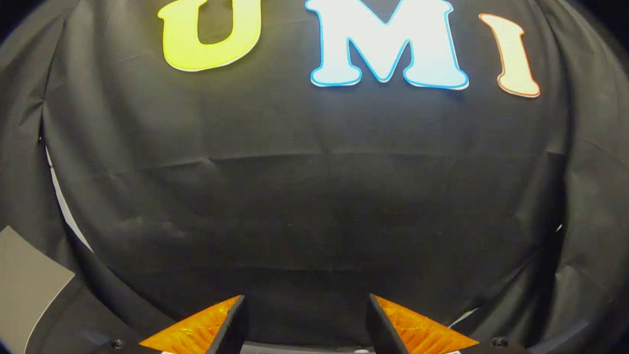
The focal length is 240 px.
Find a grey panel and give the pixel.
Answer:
(14, 286)

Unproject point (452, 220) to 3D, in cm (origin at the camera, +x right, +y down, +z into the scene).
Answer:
(36.1, 12.1, 55.5)

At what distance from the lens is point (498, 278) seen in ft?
2.005

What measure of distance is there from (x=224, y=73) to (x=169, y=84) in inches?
6.24

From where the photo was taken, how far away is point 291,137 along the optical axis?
54.4 cm

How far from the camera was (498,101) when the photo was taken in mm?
428

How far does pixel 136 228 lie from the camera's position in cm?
60.7

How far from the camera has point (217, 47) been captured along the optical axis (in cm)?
48.0

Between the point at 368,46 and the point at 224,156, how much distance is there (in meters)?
0.445

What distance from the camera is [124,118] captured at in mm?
512

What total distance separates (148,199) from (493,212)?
38.86 inches

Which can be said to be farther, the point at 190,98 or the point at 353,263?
the point at 353,263

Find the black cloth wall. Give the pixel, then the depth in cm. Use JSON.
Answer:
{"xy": [306, 211], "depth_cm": 59.9}

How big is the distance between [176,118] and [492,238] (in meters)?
0.956

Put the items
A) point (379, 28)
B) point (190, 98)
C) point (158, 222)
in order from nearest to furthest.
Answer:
point (379, 28), point (190, 98), point (158, 222)

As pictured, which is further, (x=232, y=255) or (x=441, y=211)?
(x=232, y=255)

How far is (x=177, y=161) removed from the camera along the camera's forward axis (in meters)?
0.574

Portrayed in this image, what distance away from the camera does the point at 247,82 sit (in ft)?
1.670

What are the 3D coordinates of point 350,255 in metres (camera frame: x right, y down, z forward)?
(0.097, 0.239, 0.622)
